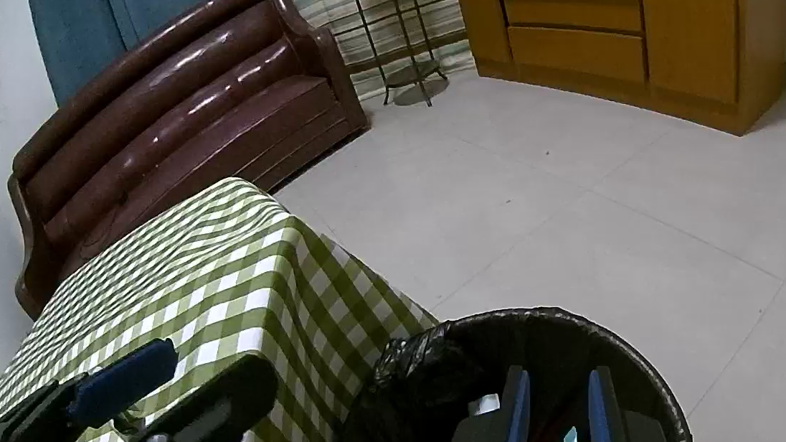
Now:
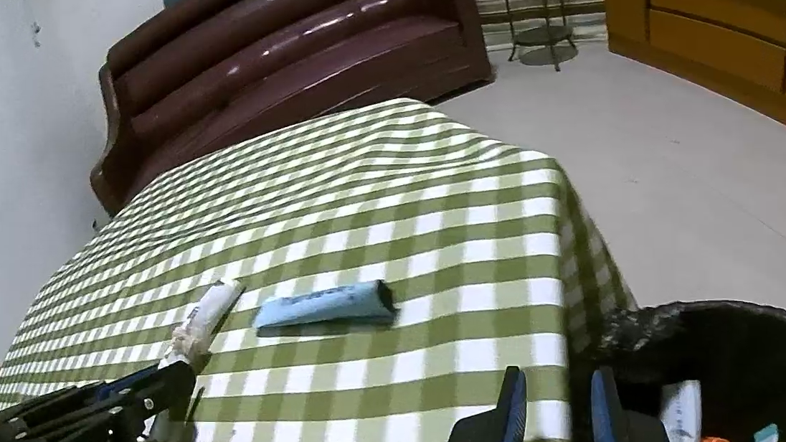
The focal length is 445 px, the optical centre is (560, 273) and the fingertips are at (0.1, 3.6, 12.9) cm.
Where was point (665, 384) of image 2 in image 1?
[469, 401]
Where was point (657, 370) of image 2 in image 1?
[455, 390]
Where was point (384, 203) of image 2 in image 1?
[177, 285]
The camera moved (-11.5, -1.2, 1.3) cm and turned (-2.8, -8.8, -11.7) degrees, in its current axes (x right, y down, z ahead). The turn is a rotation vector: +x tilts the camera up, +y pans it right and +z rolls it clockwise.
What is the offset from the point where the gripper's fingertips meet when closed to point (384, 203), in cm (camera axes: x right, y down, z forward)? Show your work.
Match in image 1: (177, 285)
Lens distortion: too large to triangulate
Depth by eye ~ 23.7 cm
Right of the camera ~ -10.0 cm
Down from the camera ~ -4.0 cm
From the fingertips = (right, down, depth) - fingertips = (-10.0, -4.0, 23.7) - (0.1, 3.6, 12.9) = (-10.1, -7.6, 10.8) cm
If I closed now, would that point be between the fingertips? no
